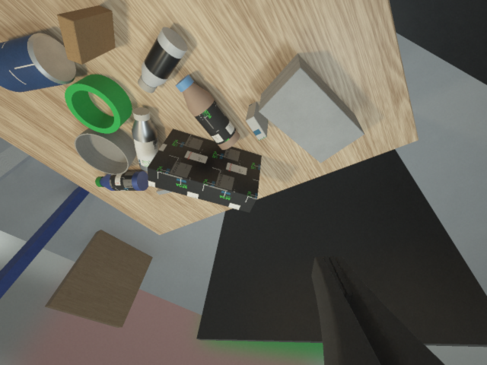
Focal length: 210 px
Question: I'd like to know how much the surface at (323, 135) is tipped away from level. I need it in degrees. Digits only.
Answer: 0

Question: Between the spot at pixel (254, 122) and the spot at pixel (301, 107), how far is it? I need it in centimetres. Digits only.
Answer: 8.1

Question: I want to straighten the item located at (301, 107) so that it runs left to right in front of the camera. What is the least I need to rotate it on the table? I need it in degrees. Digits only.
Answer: 38

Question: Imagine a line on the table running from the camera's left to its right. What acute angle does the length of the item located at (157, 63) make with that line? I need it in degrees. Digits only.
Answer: 46

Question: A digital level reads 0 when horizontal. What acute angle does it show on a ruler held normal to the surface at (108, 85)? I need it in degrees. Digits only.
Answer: 0

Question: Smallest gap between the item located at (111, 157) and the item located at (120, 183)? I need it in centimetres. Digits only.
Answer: 2.0

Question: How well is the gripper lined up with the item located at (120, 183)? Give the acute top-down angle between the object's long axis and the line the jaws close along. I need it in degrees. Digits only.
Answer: 7

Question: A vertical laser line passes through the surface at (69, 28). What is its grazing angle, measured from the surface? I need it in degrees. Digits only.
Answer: 89

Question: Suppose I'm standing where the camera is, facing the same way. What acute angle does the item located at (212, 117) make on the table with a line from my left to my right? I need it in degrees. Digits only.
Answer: 57

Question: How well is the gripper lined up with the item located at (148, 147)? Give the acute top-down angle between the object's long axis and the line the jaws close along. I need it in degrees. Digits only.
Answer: 79

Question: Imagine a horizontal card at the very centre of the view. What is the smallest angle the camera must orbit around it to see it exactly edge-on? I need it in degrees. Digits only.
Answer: 44

